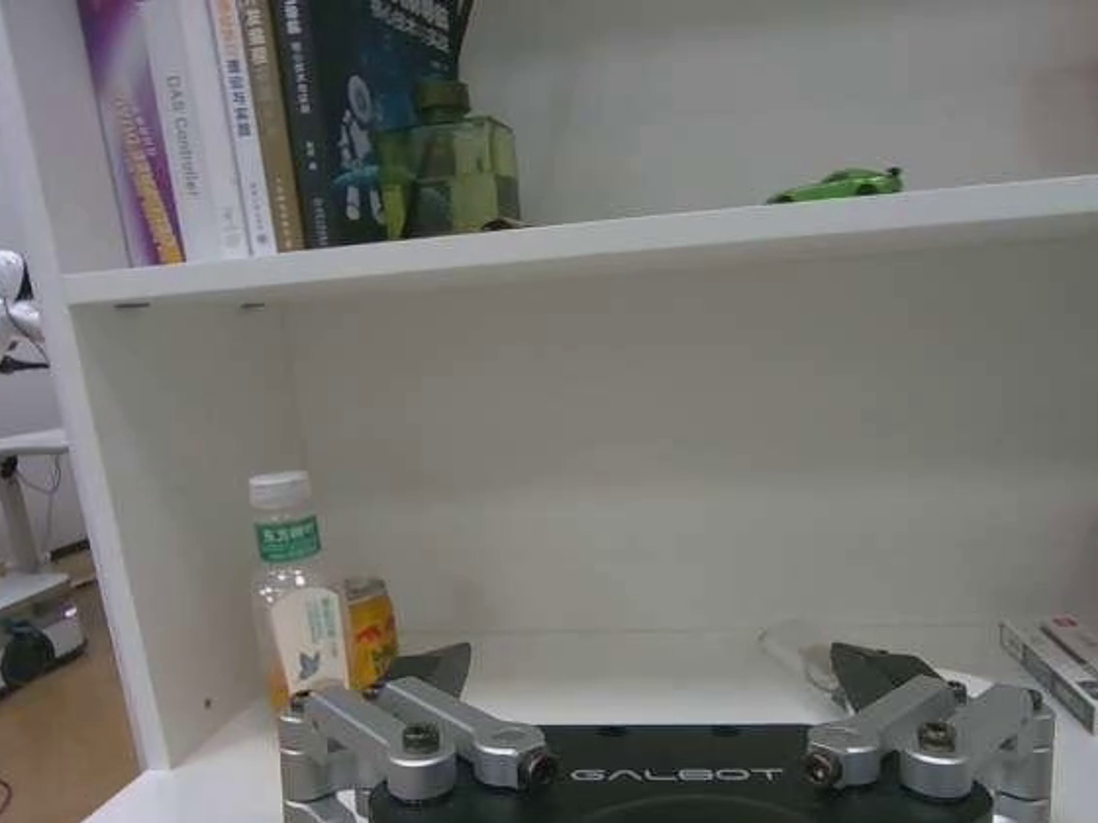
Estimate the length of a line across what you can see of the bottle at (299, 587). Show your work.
Real size ~ 5.1 cm
Opposite edges: (254, 595), (329, 583)
Size in the image = sqrt((329 - 254)**2 + (595 - 583)**2) = 76 px
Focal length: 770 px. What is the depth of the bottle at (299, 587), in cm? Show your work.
Depth = focal length * real size / size in the image = 770 * 5.1 / 76 = 51.7 cm
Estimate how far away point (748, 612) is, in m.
0.706
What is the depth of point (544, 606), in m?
0.737
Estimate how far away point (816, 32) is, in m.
0.598
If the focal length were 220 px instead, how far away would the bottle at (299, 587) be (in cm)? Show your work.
Depth = focal length * real size / size in the image = 220 * 5.1 / 76 = 14.8 cm
